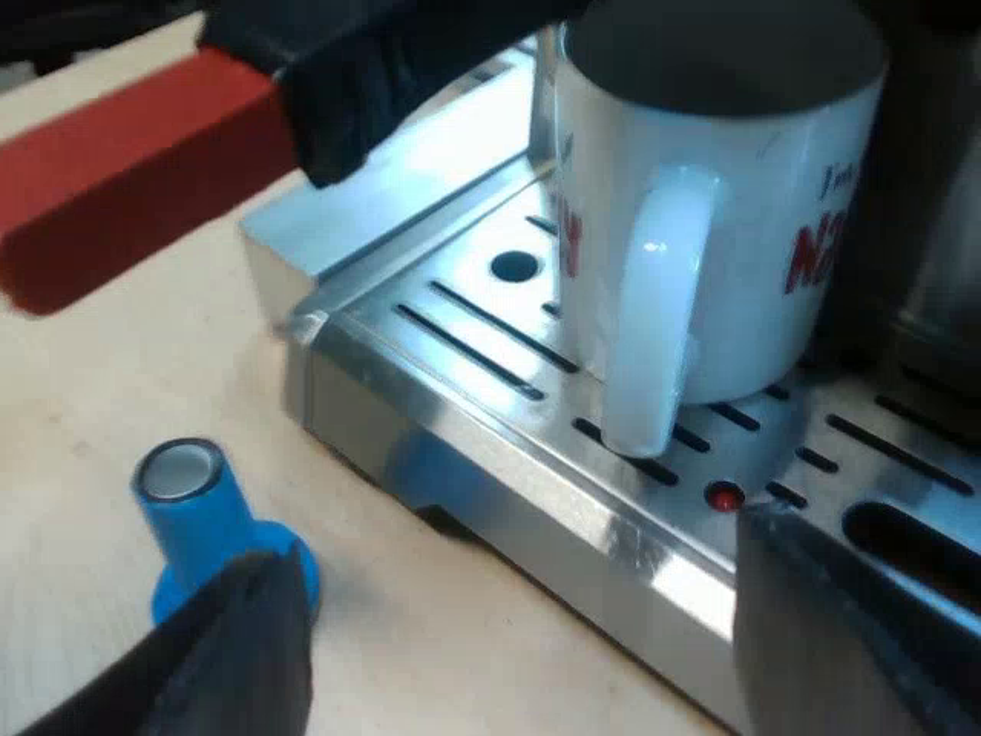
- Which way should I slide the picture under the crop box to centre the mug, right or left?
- left
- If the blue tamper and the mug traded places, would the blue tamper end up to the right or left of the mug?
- right
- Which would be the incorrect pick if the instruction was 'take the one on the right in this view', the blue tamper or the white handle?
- the blue tamper
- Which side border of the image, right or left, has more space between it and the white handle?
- left
